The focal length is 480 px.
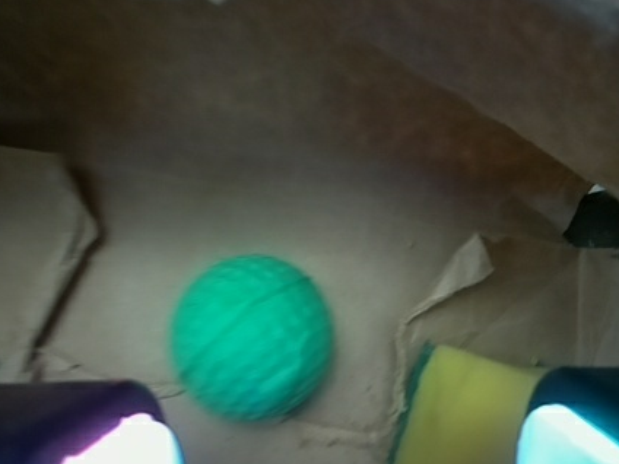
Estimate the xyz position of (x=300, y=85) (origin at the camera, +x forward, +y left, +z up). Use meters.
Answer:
(0.143, 0.003, 0.043)

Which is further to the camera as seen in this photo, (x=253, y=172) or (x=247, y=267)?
(x=253, y=172)

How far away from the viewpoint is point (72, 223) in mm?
149

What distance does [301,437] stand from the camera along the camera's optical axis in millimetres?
144

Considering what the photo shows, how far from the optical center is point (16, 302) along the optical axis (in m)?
0.14

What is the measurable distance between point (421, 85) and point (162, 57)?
2.94 inches

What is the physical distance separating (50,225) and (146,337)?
46 millimetres

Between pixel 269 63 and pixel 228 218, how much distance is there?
0.05 metres

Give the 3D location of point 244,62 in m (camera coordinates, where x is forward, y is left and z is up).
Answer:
(0.139, 0.019, 0.049)

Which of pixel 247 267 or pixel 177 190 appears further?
pixel 177 190

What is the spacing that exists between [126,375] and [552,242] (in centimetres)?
14.1

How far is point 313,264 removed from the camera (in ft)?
0.53

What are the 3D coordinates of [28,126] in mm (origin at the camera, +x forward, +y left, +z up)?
(164, 96, 36)

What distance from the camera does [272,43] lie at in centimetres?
13.1

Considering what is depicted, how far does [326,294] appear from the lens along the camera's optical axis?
0.16 meters

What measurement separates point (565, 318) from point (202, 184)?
0.418 feet

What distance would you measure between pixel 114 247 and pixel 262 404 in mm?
75

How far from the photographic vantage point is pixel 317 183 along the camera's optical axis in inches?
6.44

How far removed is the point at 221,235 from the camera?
16.1 centimetres

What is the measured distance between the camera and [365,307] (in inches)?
6.16
